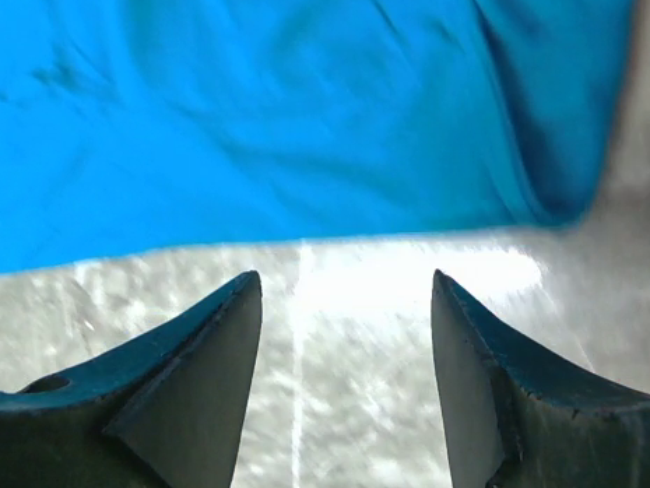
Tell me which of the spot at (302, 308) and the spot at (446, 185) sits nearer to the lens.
spot at (446, 185)
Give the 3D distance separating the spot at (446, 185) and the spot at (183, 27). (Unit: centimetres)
12.5
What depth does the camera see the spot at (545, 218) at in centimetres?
17.2
